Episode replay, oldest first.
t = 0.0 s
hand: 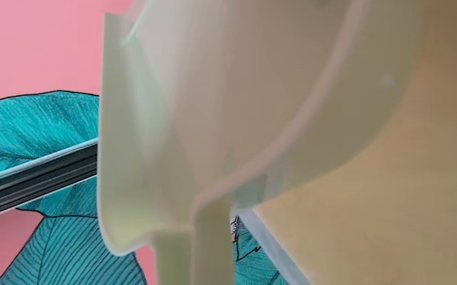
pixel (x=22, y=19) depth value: 351 millimeters
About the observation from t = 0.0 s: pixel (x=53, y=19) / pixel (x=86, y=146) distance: 187 millimeters
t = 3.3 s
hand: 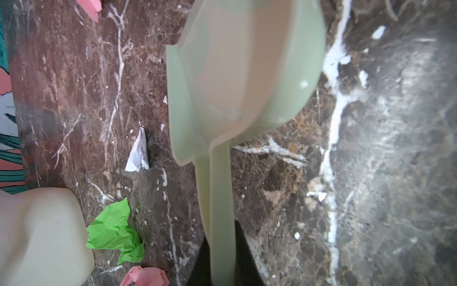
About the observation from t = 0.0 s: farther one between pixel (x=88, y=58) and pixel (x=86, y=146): pixel (x=86, y=146)
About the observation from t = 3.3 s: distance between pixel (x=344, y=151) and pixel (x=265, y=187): 64 millimeters
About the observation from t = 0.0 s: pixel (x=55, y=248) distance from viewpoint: 445 millimeters
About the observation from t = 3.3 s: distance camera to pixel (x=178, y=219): 193 millimeters
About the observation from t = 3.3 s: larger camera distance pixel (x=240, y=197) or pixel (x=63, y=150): pixel (x=63, y=150)
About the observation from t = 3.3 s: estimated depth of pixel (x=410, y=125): 96 millimeters
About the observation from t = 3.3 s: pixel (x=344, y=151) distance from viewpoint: 112 millimeters
